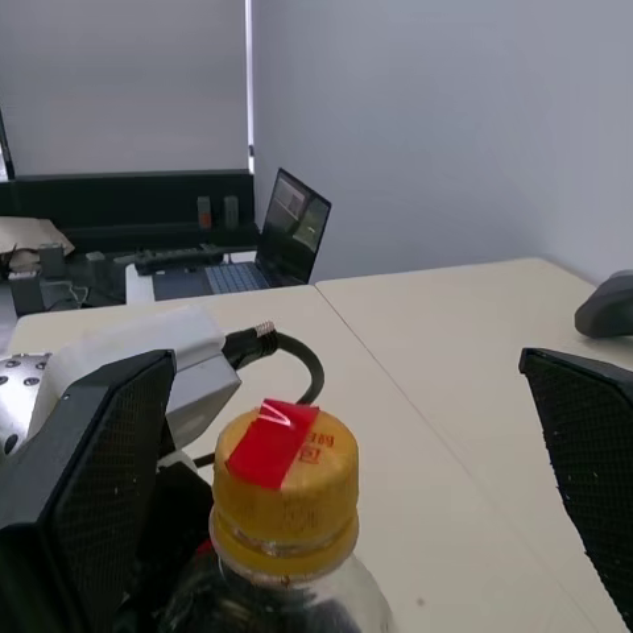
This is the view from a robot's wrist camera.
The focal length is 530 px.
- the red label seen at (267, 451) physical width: 1.1 cm.
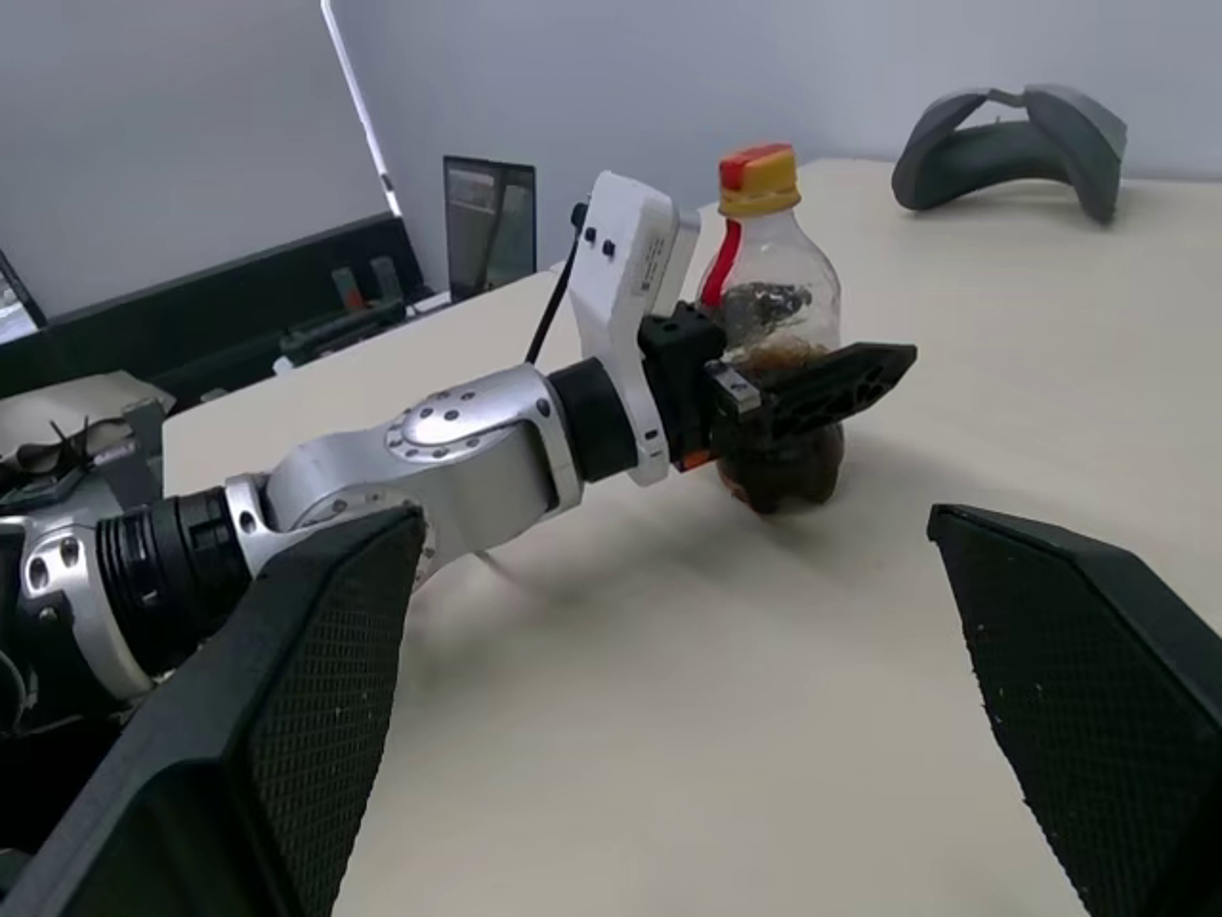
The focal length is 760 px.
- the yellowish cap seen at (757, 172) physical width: 2.8 cm.
